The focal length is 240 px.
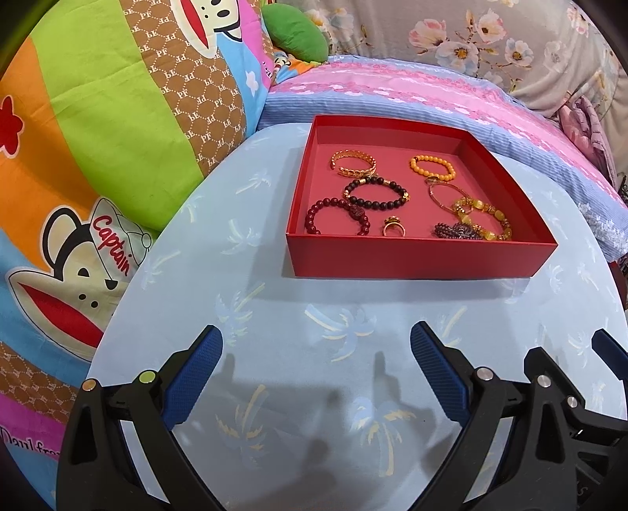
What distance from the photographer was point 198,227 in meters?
0.237

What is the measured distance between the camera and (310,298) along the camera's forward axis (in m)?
0.181

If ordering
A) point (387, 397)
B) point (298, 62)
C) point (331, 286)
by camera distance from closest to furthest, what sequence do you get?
point (387, 397) < point (331, 286) < point (298, 62)

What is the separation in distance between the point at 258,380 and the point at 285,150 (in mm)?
304

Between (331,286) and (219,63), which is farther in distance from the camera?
(219,63)

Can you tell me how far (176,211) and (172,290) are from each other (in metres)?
0.131

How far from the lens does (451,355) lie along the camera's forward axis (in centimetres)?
7.8

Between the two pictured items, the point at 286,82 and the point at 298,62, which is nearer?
the point at 286,82

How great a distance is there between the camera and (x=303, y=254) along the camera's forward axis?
0.550 feet

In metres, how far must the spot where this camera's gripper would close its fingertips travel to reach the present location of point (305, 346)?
0.039

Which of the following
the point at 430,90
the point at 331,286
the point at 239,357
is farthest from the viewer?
the point at 430,90

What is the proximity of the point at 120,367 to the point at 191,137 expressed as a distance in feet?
0.936

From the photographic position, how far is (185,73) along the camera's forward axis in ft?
0.744

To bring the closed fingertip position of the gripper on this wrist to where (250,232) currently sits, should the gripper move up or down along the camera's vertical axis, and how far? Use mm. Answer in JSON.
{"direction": "up", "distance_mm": 56}

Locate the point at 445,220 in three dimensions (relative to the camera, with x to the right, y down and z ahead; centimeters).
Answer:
(13.7, -3.7, 22.5)

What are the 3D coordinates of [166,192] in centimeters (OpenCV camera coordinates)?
(-18.3, -7.9, 25.2)

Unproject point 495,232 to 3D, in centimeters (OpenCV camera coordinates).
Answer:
(19.9, -2.5, 21.0)

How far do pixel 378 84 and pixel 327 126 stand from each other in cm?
35.0

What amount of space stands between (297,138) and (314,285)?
0.898 ft

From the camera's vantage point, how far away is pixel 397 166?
290mm

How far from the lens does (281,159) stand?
31.5cm

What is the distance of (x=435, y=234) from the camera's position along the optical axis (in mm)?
213

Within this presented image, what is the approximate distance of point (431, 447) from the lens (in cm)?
10.4

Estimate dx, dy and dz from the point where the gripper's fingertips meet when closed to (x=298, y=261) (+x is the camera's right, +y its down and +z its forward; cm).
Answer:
(-1.1, -3.0, 4.3)

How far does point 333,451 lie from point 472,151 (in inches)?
15.12

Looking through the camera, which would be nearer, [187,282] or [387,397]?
[387,397]

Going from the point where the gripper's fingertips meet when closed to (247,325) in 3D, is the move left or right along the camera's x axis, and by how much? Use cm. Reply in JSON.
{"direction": "left", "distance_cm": 4.9}
